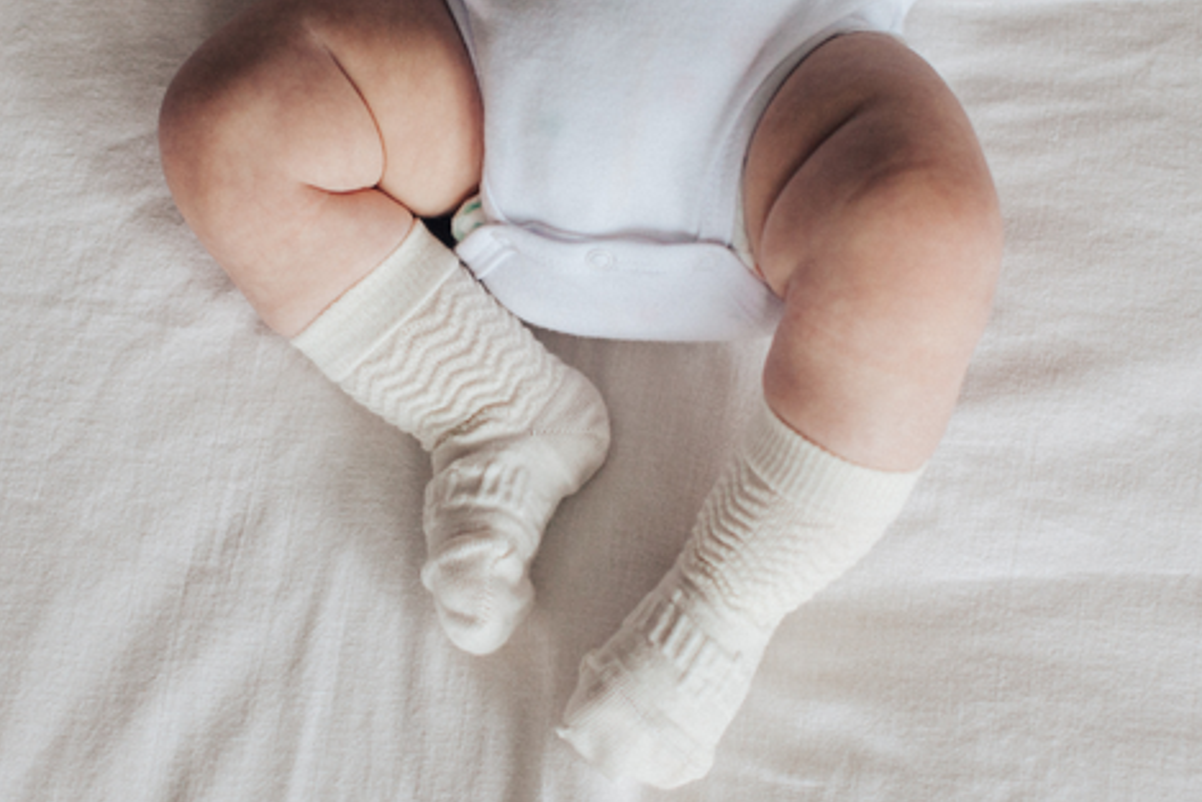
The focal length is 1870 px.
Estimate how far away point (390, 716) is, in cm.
60.7
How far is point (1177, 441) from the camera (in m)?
0.62
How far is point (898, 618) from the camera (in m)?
0.62
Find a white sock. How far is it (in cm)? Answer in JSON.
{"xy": [467, 424], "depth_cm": 61.8}
